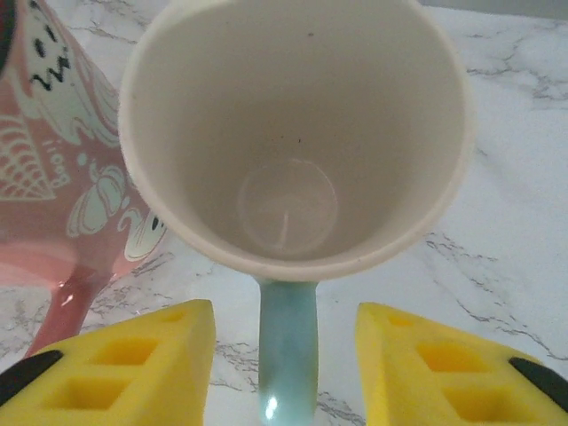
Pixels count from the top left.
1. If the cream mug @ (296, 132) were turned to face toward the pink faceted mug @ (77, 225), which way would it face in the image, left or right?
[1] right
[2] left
2
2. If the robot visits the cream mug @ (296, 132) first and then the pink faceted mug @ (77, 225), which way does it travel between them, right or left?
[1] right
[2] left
2
